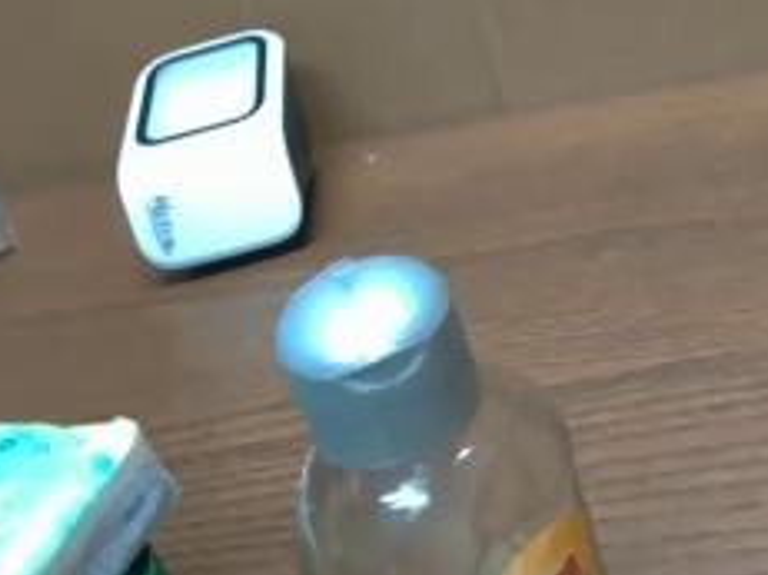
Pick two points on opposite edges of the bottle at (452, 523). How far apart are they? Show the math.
Actual size ~ 5.2 cm
Endpoints: (305, 567), (576, 487)
Apparent size = sqrt((576 - 305)**2 + (567 - 487)**2) = 283 px
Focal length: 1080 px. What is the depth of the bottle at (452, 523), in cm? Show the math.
Distance = focal length * actual size / apparent size = 1080 * 5.2 / 283 = 19.8 cm
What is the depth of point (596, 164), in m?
0.56
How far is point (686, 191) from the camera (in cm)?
51.3
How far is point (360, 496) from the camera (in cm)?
18.7
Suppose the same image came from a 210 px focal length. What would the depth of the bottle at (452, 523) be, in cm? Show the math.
Distance = focal length * actual size / apparent size = 210 * 5.2 / 283 = 3.9 cm
